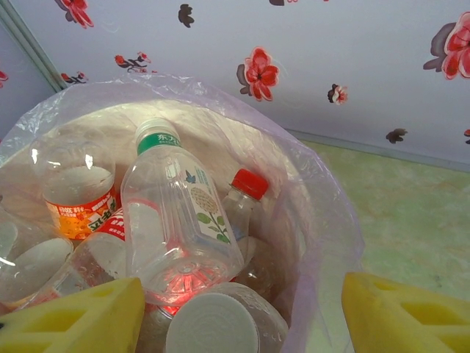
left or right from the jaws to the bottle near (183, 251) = left
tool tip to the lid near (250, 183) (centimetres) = 15.5
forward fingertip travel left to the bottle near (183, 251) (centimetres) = 6.1
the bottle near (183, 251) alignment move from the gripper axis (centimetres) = left by 3.2, down by 3.5
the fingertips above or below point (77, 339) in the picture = above
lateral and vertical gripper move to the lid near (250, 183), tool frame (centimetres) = right by 1.0, down by 3.6
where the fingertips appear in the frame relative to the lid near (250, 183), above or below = below
